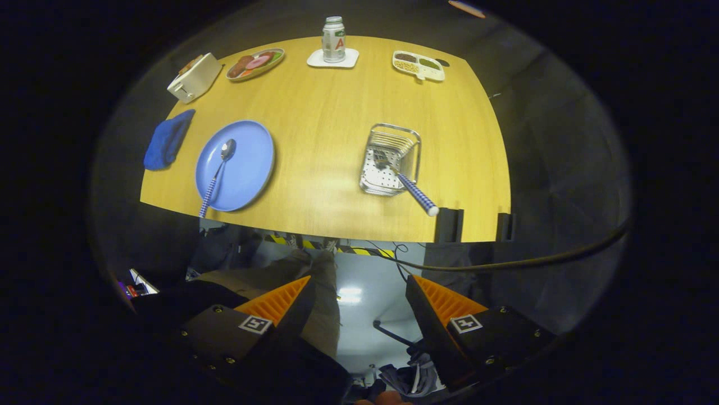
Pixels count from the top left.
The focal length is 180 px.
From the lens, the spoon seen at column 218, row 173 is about 296 millimeters away.
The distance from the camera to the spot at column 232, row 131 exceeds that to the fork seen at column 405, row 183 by 66 millimeters.
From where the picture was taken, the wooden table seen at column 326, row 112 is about 329 millimeters away.
